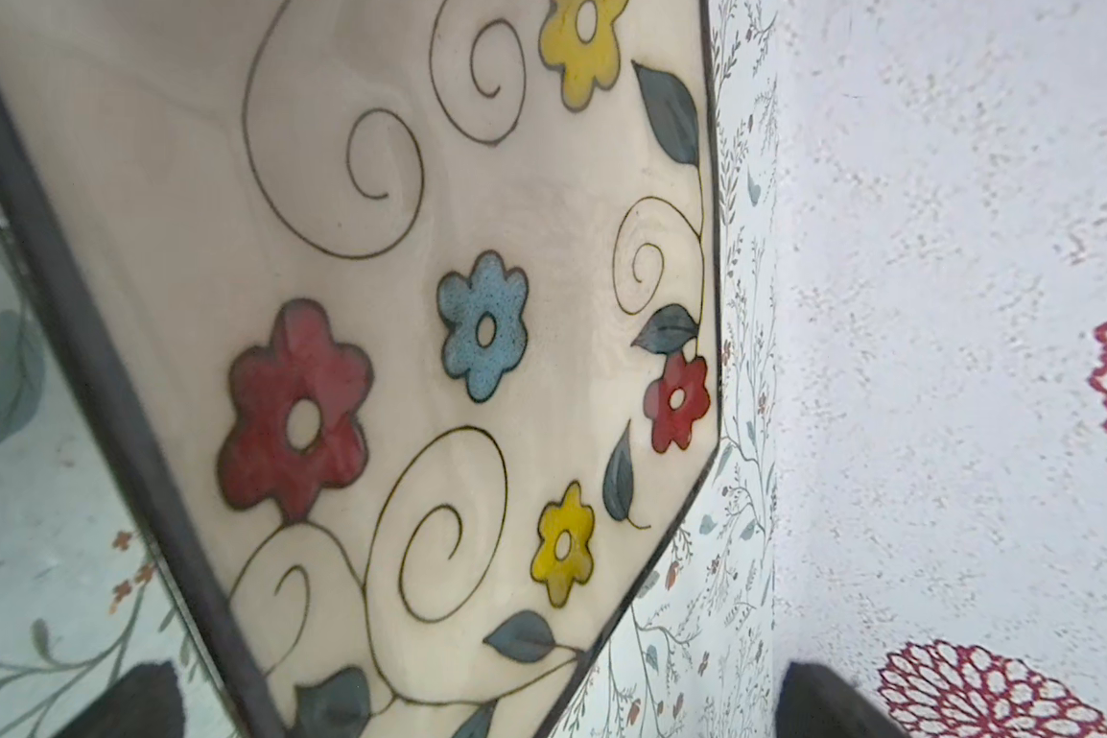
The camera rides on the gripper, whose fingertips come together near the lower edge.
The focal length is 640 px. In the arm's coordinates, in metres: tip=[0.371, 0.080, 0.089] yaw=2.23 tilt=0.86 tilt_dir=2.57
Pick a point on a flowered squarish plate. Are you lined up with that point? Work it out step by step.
Flowered squarish plate: at (314, 62)
Going straight down, the gripper lands at: (304, 586)
Gap right in the image ≈ 0.011 m
Gap up in the image ≈ 0.089 m
Image right, in the arm's axes = (cos(yaw), sin(yaw)) = (cos(2.23), sin(2.23)) = (-0.612, 0.790)
Image up, in the arm's axes = (-sin(yaw), cos(yaw)) = (-0.790, -0.612)
Move = gap right × image right + gap up × image up = 0.011 × (-0.612, 0.790) + 0.089 × (-0.790, -0.612) = (-0.077, -0.046) m
New position = tip + move = (0.371, 0.080) + (-0.077, -0.046) = (0.294, 0.034) m
Distance to move = √((-0.077)² + (-0.046)²) = 0.090 m
Lined up (within 0.02 m)? 0.090 ≥ 0.02, so no
